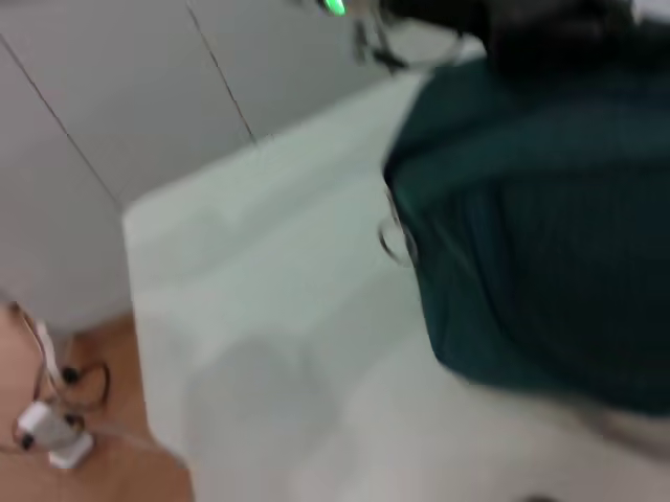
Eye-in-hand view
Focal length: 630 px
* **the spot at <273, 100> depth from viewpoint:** 1.50 m
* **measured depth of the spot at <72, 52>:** 1.35 m
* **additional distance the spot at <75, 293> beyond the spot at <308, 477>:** 1.32 m
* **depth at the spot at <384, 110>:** 0.80 m
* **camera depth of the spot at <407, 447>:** 0.42 m
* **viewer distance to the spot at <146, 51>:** 1.38 m
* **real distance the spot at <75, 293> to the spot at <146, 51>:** 0.72 m
